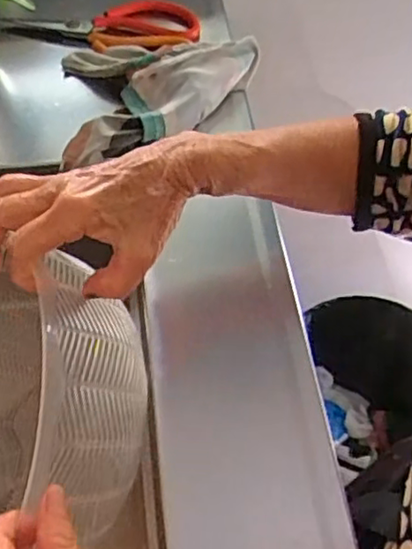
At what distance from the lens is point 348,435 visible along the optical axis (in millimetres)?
1172

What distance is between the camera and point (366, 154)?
1.359ft

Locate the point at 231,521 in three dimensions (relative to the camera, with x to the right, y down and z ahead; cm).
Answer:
(2.5, 25.3, 69.0)

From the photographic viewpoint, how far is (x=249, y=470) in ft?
2.282

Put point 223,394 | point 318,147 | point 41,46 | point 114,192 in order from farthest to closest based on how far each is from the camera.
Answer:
point 223,394 > point 41,46 > point 318,147 > point 114,192

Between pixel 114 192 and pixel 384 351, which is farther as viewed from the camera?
pixel 384 351

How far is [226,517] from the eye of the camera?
2.266 ft

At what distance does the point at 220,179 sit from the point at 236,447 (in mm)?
385

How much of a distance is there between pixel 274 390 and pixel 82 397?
353 mm

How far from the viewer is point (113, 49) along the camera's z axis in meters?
0.583

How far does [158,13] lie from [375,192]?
13.10 inches

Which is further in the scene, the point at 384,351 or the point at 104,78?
the point at 384,351

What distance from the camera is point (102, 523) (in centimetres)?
38.7

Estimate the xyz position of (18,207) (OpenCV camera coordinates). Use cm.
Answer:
(-11.1, -4.0, 37.6)

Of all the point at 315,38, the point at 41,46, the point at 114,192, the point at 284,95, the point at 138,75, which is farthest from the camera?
the point at 284,95

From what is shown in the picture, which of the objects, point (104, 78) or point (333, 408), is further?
point (333, 408)

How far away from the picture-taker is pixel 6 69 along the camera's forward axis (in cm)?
62.6

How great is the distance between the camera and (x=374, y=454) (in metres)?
1.153

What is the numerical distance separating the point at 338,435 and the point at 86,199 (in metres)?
0.922

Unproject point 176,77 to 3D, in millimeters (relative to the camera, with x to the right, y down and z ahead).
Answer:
(-26, -170, 544)

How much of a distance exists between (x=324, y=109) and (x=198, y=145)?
30.39 inches

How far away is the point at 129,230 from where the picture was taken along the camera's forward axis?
1.204 ft

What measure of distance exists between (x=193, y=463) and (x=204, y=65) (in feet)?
1.327
